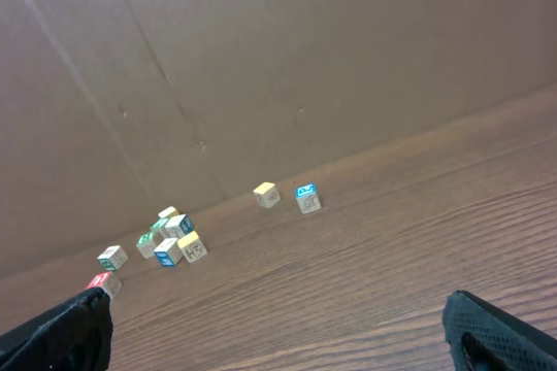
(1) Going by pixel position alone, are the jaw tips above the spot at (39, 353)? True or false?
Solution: True.
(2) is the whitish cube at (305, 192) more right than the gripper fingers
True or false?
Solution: True.
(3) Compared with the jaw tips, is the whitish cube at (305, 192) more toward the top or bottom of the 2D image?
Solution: The whitish cube at (305, 192) is nearer the top of the 2D image than the jaw tips.
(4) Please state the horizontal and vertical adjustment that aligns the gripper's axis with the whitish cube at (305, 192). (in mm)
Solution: It's 26 mm to the right and 144 mm down.
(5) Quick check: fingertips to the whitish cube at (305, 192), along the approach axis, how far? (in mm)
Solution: The whitish cube at (305, 192) is 372 mm ahead.
